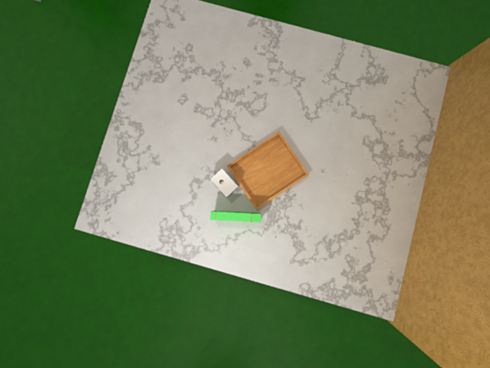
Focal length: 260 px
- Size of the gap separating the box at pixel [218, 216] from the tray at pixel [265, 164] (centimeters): 0.8
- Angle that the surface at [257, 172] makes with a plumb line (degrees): 90
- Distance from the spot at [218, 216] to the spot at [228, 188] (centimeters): 9.1
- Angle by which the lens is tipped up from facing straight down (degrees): 4
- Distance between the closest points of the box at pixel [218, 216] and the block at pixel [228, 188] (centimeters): 4.4
